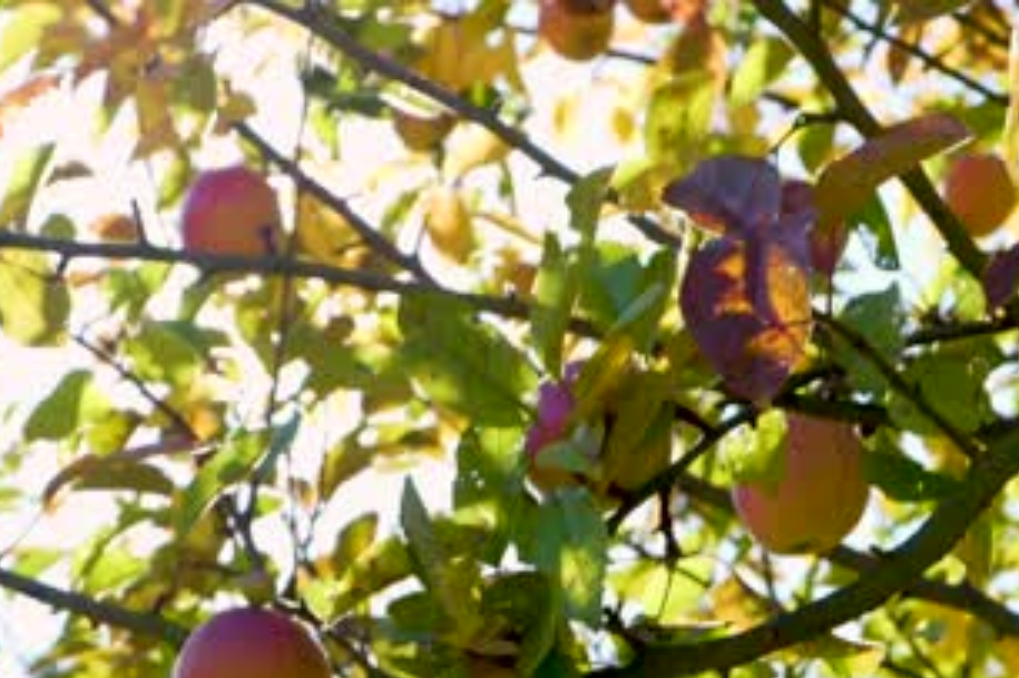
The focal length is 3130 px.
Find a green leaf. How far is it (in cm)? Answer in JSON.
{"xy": [552, 305], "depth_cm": 125.2}
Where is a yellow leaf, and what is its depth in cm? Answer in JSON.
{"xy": [1, 118], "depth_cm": 171.0}
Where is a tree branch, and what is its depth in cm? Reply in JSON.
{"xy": [930, 539], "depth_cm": 125.0}
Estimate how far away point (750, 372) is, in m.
1.156
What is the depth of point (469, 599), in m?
1.217
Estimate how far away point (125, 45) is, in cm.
175.9
